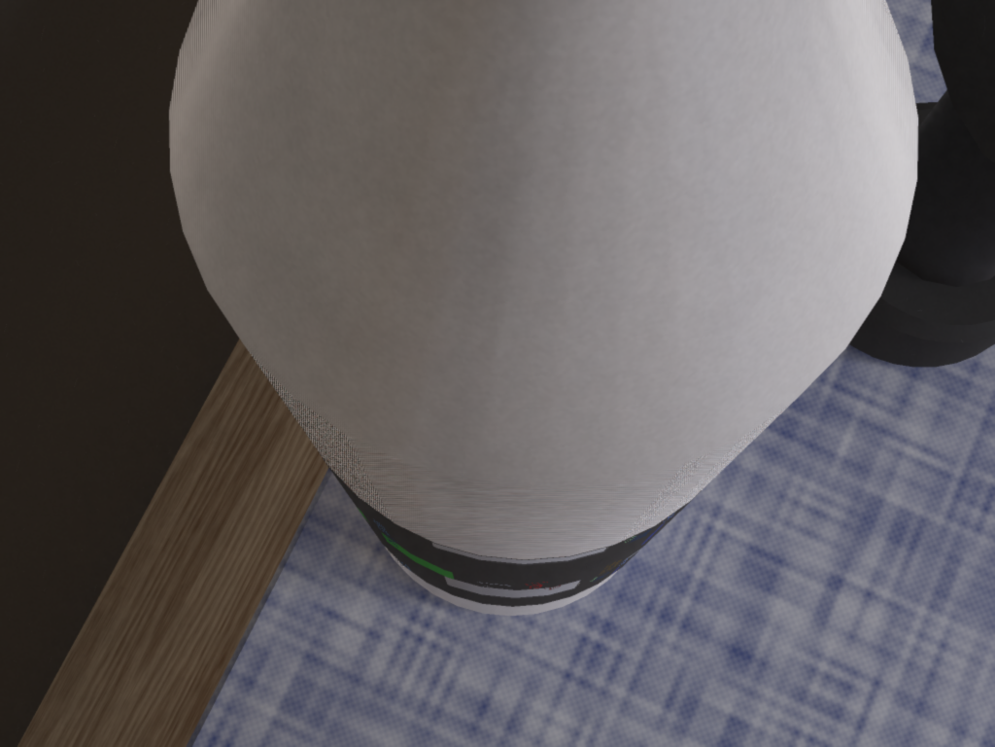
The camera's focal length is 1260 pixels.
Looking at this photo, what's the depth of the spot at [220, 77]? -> It's 5.1 inches away.
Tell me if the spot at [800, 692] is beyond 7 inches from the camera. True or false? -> True
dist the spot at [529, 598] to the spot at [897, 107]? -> Around 7.3 inches.
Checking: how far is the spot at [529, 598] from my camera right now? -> Looks like 11.8 inches.
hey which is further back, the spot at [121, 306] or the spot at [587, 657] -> The spot at [121, 306] is the farther one.
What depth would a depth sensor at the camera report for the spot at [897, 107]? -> Roughly 5.4 inches.
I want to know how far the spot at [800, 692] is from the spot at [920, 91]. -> My estimate is 7.6 inches.
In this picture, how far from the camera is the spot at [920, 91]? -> It's about 15.9 inches away.
